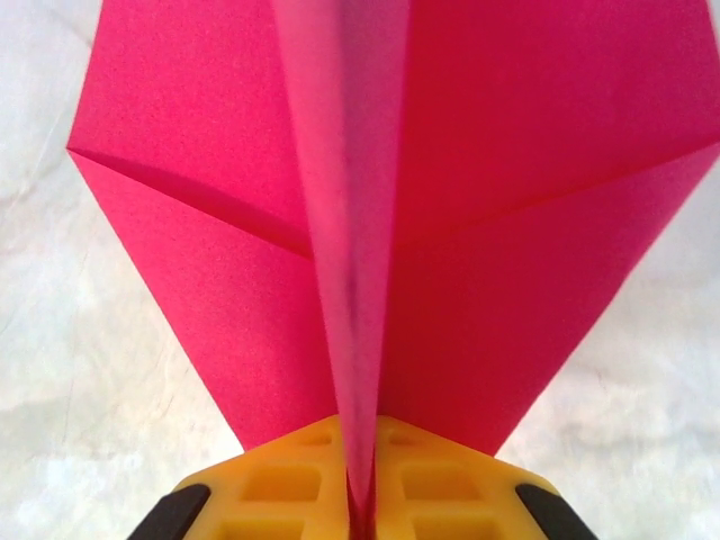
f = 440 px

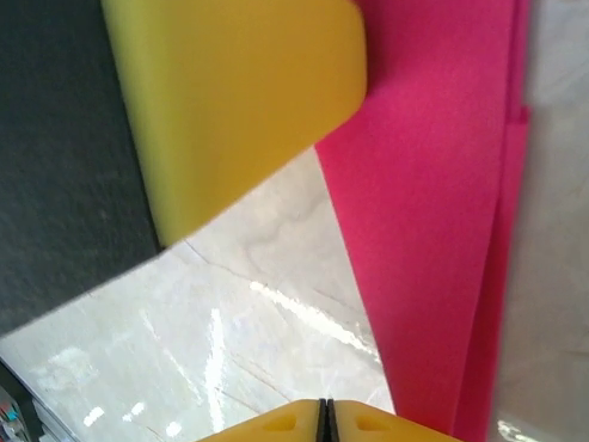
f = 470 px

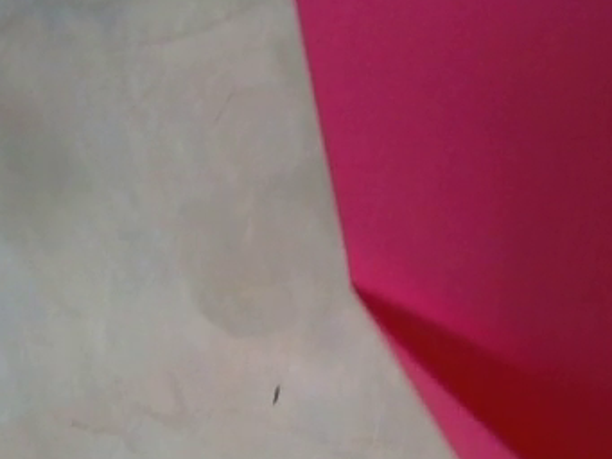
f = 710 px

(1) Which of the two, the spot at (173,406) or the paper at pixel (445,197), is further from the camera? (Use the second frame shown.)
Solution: The spot at (173,406).
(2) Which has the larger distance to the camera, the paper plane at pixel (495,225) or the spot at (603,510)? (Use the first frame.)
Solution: the spot at (603,510)
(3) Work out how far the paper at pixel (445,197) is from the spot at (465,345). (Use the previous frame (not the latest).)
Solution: I get 2.7 centimeters.
